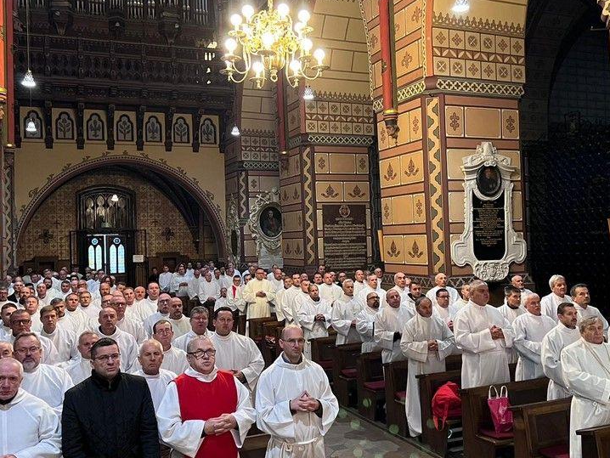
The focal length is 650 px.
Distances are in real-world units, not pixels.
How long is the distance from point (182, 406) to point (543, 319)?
16.2 ft

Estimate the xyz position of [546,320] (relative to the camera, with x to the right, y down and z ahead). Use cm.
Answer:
(291, 111, 771)

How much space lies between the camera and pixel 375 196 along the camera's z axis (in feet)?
55.2

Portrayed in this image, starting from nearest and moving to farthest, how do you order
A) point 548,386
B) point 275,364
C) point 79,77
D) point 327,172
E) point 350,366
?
point 275,364 → point 548,386 → point 350,366 → point 327,172 → point 79,77

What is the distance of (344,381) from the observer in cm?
922

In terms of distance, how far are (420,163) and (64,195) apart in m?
15.6

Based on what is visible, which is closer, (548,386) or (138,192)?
(548,386)

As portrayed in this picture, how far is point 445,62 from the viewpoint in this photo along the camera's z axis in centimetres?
1095

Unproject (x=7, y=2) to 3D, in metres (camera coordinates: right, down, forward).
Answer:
(-6.73, -5.14, 15.12)

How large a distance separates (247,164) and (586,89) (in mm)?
10621

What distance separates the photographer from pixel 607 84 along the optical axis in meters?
17.5

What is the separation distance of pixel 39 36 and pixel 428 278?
15717 mm

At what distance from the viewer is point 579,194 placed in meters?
13.4

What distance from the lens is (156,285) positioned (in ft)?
39.3

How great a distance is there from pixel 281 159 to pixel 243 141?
4.67m

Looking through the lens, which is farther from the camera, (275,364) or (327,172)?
(327,172)

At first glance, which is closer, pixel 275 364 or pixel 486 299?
pixel 275 364

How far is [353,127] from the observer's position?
16340 mm

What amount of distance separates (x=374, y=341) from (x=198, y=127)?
1539 centimetres

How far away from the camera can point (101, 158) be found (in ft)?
72.1

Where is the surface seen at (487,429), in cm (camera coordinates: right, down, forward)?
(177, 195, 626)

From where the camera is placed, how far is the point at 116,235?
23587mm

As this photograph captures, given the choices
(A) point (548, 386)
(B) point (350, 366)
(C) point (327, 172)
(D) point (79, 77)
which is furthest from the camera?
(D) point (79, 77)
